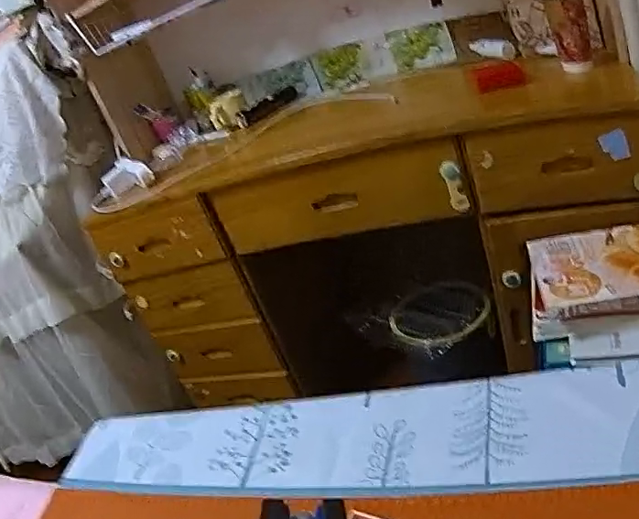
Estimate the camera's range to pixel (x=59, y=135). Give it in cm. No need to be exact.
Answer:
Maybe 126 cm.
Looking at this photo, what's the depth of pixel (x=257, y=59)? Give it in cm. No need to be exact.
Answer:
Its depth is about 146 cm.
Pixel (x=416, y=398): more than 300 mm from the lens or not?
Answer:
Yes.
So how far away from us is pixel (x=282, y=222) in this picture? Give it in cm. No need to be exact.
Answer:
107 cm or so.
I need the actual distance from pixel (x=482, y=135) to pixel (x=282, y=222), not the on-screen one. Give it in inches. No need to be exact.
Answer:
16 in or so.
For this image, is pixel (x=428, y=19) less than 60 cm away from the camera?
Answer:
No.
